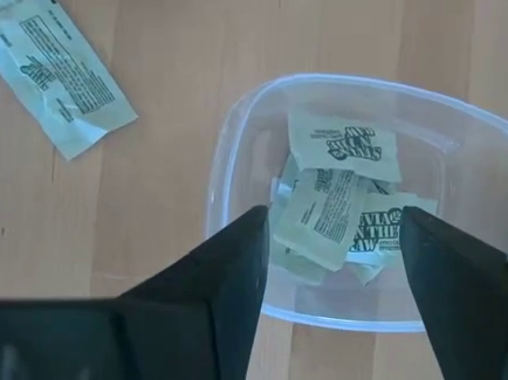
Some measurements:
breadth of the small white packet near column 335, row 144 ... 1.0 inches
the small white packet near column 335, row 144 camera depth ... 6.9 inches
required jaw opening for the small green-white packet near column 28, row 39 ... 1.3 inches
